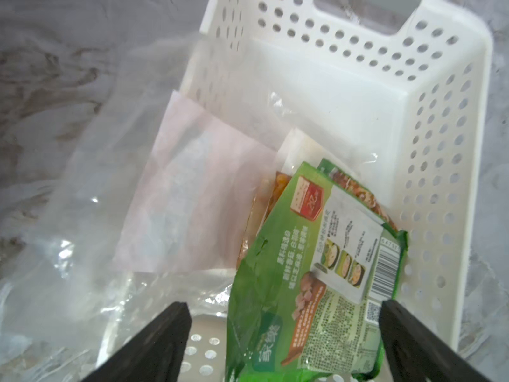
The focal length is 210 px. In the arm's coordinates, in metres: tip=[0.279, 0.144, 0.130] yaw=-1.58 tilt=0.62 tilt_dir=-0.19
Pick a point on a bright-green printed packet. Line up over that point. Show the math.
Bright-green printed packet: at (314, 281)
Where the gripper would land: (279, 289)
Gap right in the picture ≈ 0.025 m
Gap up in the picture ≈ 0.000 m
Picture right, in the arm's axes = (cos(yaw), sin(yaw)) = (cos(-1.58), sin(-1.58)) = (-0.009, -1.000)
Picture up, in the arm's axes = (-sin(yaw), cos(yaw)) = (1.000, -0.009)
Move = gap right · picture right + gap up · picture up = 0.025 · (-0.009, -1.000) + 0.000 · (1.000, -0.009) = (0.000, -0.025) m
New position = tip + move = (0.279, 0.144) + (0.000, -0.025) = (0.279, 0.119) m
Length of the move = √(0.000² + (-0.025)²) = 0.025 m
Lined up already (within 0.02 m)? 0.025 ≥ 0.02, so no
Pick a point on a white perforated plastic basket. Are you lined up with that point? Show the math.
White perforated plastic basket: at (447, 132)
Where the gripper would land: (279, 289)
Gap right in the picture ≈ 0.147 m
Gap up in the picture ≈ 0.108 m
Picture right, in the arm's axes = (cos(yaw), sin(yaw)) = (cos(-1.58), sin(-1.58)) = (-0.009, -1.000)
Picture up, in the arm's axes = (-sin(yaw), cos(yaw)) = (1.000, -0.009)
Move = gap right · picture right + gap up · picture up = 0.147 · (-0.009, -1.000) + 0.108 · (1.000, -0.009) = (0.107, -0.148) m
New position = tip + move = (0.279, 0.144) + (0.107, -0.148) = (0.386, -0.004) m
Length of the move = √(0.107² + (-0.148)²) = 0.183 m
Lined up (within 0.02 m)? 0.183 ≥ 0.02, so no
